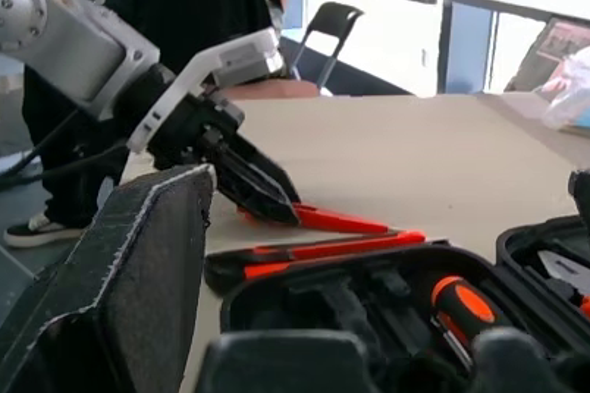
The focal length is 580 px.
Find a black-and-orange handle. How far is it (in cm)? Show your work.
Position in the image: (465, 310)
Edges: (448, 329), (482, 295)
Apparent size = √((482 - 448)² + (329 - 295)²) = 48 px
Real size ≈ 2.3 cm
Distance = focal length · real size / apparent size = 580 · 2.3 / 48 = 27.8 cm
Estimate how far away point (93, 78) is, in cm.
36.3
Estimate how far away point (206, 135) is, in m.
0.38
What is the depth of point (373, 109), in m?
0.67
